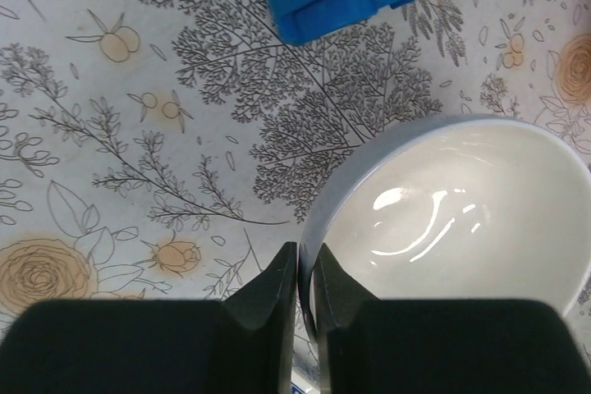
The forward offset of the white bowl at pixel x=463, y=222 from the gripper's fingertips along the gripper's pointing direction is 0.02 m.
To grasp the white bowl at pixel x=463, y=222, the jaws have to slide right.
